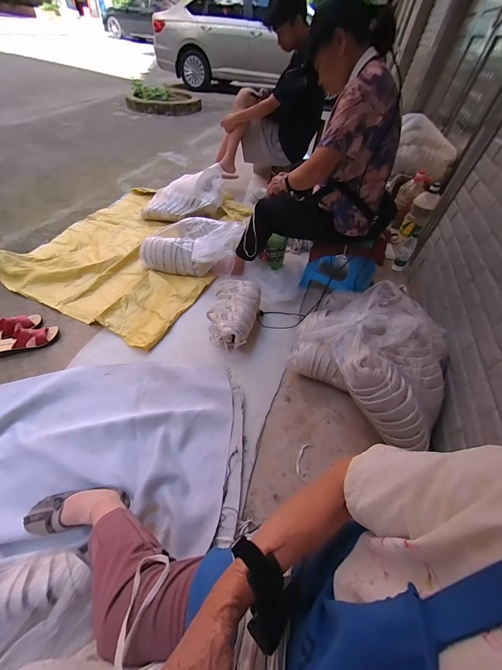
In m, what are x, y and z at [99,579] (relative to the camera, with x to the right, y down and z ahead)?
(-0.241, 0.389, 0.439)

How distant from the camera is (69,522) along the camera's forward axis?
0.679 metres

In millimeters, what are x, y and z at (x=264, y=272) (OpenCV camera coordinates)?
(65, -310, 1365)

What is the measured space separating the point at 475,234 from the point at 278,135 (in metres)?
1.601

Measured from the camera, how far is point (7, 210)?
1.896m

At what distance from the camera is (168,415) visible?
92.1 cm

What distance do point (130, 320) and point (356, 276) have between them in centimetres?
103.1

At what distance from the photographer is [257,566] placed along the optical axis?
0.980 ft

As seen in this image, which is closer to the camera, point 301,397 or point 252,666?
point 252,666

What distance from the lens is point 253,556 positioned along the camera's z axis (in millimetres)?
306

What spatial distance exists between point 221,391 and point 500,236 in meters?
1.113

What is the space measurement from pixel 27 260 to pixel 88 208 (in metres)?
0.740

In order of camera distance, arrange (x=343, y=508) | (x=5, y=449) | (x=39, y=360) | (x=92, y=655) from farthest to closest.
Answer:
(x=39, y=360) > (x=5, y=449) > (x=92, y=655) > (x=343, y=508)

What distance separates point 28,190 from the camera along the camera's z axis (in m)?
2.070

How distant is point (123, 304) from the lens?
1244mm

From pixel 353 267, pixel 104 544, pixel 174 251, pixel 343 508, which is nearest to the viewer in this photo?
pixel 343 508

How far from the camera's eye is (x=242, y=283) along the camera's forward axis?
1.236m

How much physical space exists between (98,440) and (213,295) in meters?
0.761

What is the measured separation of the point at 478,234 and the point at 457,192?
472 millimetres

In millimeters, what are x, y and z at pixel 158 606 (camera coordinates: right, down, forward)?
(-127, 371, 377)

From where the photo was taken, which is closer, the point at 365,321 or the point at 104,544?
the point at 104,544

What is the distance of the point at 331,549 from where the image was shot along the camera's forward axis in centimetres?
37.8

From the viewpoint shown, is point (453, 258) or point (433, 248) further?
point (433, 248)
